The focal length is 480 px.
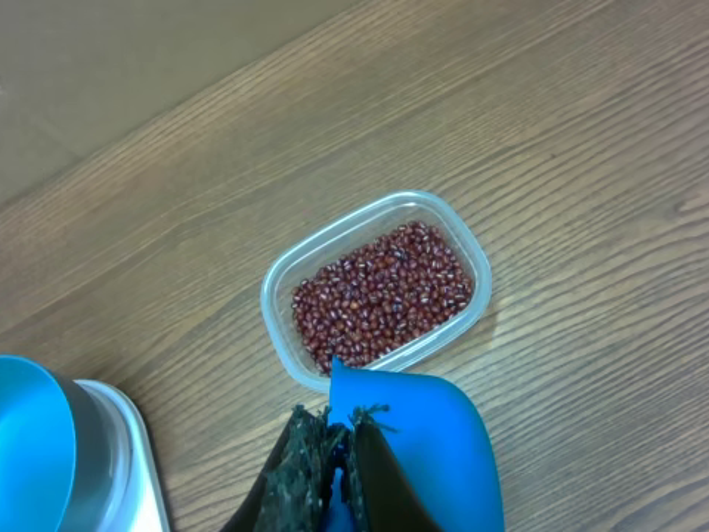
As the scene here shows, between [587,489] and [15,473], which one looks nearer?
[587,489]

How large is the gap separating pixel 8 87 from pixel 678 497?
659mm

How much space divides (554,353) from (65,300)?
46.8cm

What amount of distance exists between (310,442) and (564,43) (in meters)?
0.504

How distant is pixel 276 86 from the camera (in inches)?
20.68

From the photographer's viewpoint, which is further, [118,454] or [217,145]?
[217,145]

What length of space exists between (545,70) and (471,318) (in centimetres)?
28.0

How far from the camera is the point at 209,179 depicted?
500 mm

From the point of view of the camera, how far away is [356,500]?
0.208ft

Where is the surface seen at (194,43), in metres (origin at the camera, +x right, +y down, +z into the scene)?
(-0.171, -0.236, 0.502)

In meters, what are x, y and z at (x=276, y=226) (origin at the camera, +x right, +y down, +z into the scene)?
(-0.075, -0.038, 0.463)

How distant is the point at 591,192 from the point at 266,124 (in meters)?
0.324

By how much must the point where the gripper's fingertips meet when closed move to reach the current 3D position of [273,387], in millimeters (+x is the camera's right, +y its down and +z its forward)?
(-67, 70, 313)

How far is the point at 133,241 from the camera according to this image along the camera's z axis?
1.623 feet

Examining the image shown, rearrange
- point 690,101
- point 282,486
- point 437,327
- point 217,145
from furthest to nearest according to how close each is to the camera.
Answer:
point 217,145 > point 690,101 > point 437,327 > point 282,486

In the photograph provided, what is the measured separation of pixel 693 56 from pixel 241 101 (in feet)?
1.446

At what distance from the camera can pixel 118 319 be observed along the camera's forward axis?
465 mm

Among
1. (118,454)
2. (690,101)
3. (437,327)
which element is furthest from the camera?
(690,101)

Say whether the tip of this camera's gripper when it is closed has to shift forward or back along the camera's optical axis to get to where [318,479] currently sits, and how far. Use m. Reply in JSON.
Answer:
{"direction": "back", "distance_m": 0.029}

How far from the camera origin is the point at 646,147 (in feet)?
1.346

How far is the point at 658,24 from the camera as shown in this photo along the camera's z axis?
0.449m

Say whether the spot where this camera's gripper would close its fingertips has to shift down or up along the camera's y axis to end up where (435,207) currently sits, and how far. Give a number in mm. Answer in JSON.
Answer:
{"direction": "up", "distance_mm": 77}

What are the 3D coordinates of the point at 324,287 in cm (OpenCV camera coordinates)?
(-2.4, 1.7, 38.1)

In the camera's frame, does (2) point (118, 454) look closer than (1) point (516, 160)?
Yes

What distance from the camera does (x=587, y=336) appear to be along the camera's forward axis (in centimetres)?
36.9

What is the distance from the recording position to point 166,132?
53.8cm

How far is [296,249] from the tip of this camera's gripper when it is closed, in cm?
27.6
